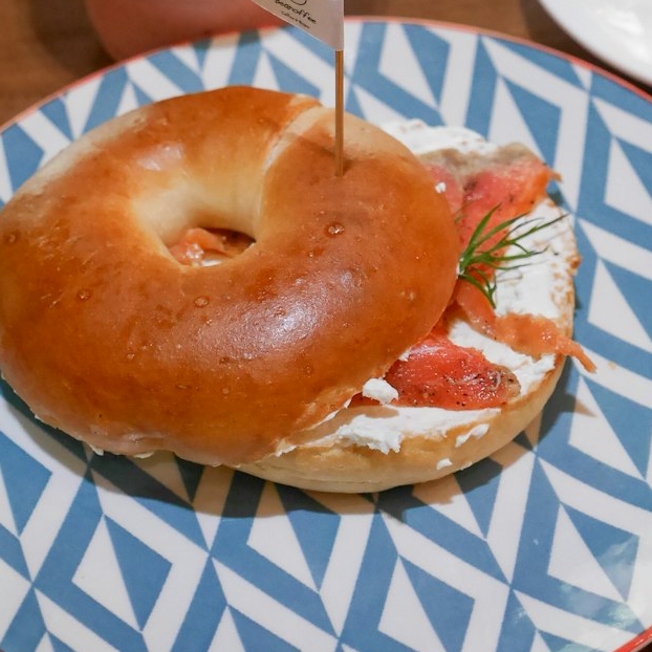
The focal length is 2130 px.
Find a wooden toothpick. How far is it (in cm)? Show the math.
Pixel: (340, 111)
Opposite edges: (340, 50), (340, 177)
Span in pixels = 177 − 50 = 127 px
True span ≈ 3.1 cm
Depth = focal length × true span / span in pixels = 2130 × 3.1 / 127 = 52.0 cm
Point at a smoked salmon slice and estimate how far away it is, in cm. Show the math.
Pixel: (448, 376)
Opposite edges: (387, 370), (519, 386)
Span in pixels = √((519 − 387)² + (386 − 370)²) = 133 px
True span ≈ 3.2 cm
Depth = focal length × true span / span in pixels = 2130 × 3.2 / 133 = 51.2 cm
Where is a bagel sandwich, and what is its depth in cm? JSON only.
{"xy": [285, 290], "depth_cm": 50.0}
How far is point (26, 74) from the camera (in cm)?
63.1
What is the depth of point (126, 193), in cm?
53.0
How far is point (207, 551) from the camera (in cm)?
49.6
